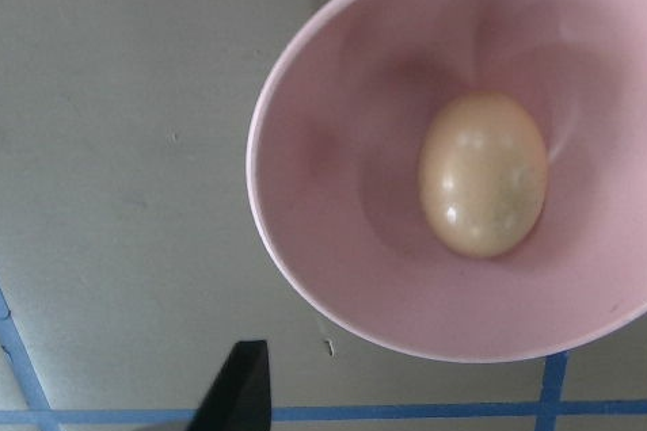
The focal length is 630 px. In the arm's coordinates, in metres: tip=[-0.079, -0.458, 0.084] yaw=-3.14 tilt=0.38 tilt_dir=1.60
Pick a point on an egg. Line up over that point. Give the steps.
Egg: pixel (483, 174)
Where the gripper would land: (444, 236)
Offset right in the picture ~ 0.012 m
Offset up in the picture ~ 0.023 m
Picture right, in the arm's axes = (cos(yaw), sin(yaw)) = (cos(-3.14), sin(-3.14)) = (-1.000, -0.002)
Picture up, in the arm's axes = (-sin(yaw), cos(yaw)) = (0.002, -1.000)
Move = offset right * picture right + offset up * picture up = 0.012 * (-1.000, -0.002) + 0.023 * (0.002, -1.000) = (-0.012, -0.023) m
Goal = tip + move = (-0.079, -0.458) + (-0.012, -0.023) = (-0.091, -0.481) m
Distance to move = sqrt((-0.012)**2 + (-0.023)**2) = 0.026 m
Lined up before moving (within 0.02 m)? 0.026 >= 0.02, so no
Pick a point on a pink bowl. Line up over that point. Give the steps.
Pink bowl: pixel (324, 140)
Where the gripper would land: (444, 236)
Offset right in the picture ~ -0.038 m
Offset up in the picture ~ 0.030 m
Picture right, in the arm's axes = (cos(yaw), sin(yaw)) = (cos(-3.14), sin(-3.14)) = (-1.000, -0.002)
Picture up, in the arm's axes = (-sin(yaw), cos(yaw)) = (0.002, -1.000)
Move = offset right * picture right + offset up * picture up = -0.038 * (-1.000, -0.002) + 0.030 * (0.002, -1.000) = (0.038, -0.030) m
Goal = tip + move = (-0.079, -0.458) + (0.038, -0.030) = (-0.041, -0.488) m
Distance to move = sqrt(0.038**2 + (-0.030)**2) = 0.048 m
Lined up before moving (within 0.02 m)? 0.048 >= 0.02, so no
